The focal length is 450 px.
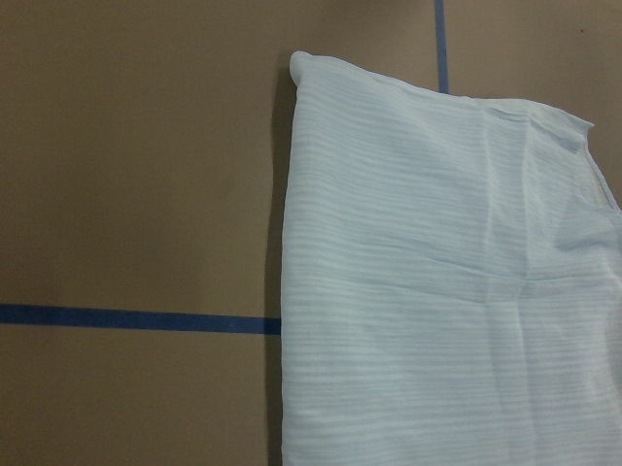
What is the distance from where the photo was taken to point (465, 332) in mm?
322

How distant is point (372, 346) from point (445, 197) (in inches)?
5.25

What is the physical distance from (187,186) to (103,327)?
0.304 feet

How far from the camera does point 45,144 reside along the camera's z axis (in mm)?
251

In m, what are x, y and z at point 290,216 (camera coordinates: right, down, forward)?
(-0.014, -0.012, 0.289)

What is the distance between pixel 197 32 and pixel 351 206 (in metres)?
0.156

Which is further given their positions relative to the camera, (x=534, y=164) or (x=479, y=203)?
(x=534, y=164)

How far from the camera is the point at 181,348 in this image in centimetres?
25.2

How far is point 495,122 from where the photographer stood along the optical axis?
386mm

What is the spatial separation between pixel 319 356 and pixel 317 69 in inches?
7.62

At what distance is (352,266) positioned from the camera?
0.986ft

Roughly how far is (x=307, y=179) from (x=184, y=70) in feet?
0.349

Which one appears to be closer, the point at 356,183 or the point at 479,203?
the point at 356,183

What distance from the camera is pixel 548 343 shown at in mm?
350

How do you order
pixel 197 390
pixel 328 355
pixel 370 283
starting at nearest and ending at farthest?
pixel 197 390 → pixel 328 355 → pixel 370 283

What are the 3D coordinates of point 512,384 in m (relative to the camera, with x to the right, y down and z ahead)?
(0.146, 0.108, 0.327)

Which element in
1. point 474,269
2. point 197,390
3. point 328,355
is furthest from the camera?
point 474,269

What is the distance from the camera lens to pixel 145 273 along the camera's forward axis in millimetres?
254

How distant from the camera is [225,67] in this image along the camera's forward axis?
306 mm

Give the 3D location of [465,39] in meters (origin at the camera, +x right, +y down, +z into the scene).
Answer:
(0.136, -0.174, 0.400)

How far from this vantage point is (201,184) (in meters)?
0.279

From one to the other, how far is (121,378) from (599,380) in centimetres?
35.5

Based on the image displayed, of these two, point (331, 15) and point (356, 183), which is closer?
point (356, 183)
